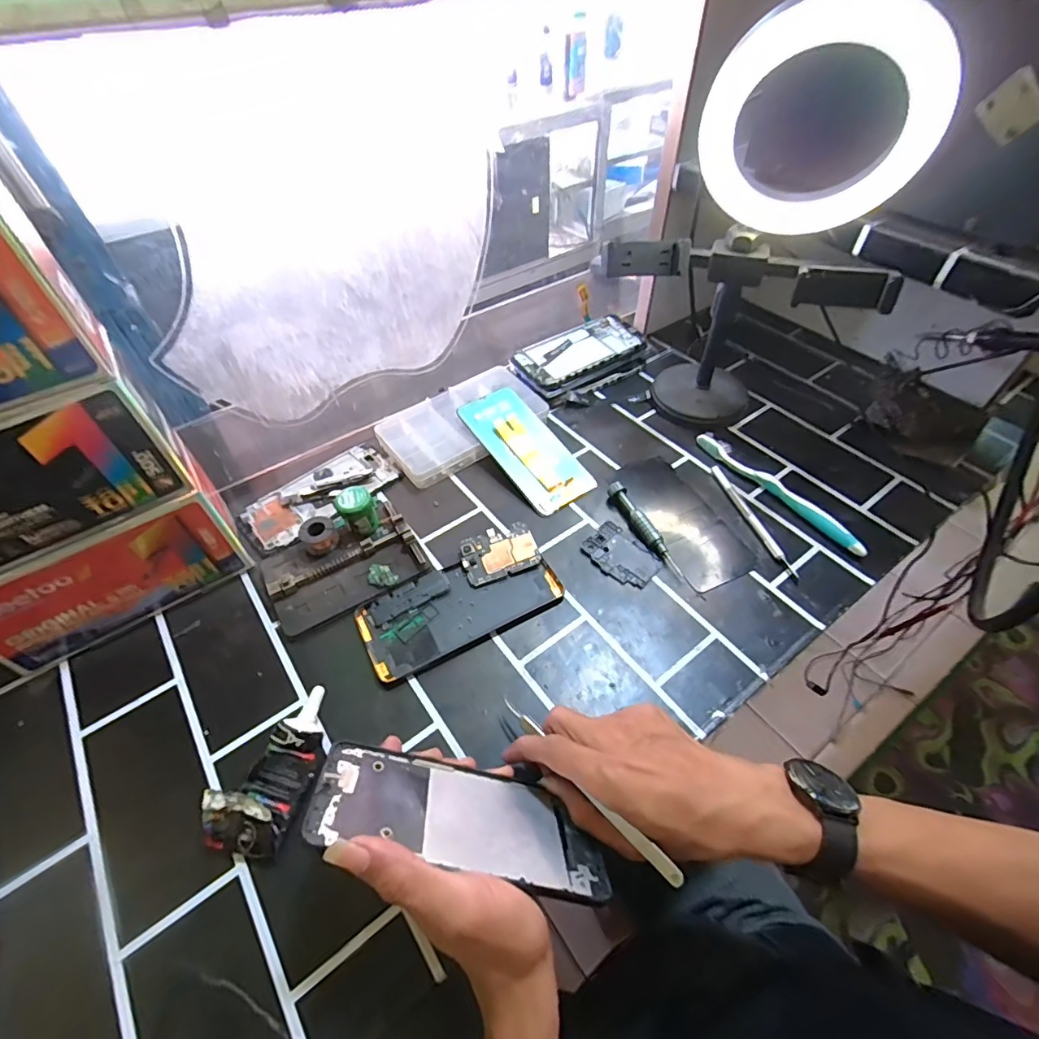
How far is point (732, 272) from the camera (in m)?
0.480
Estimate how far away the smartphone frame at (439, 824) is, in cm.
28.4
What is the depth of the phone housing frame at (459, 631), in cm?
43.1
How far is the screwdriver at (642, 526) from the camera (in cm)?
47.0
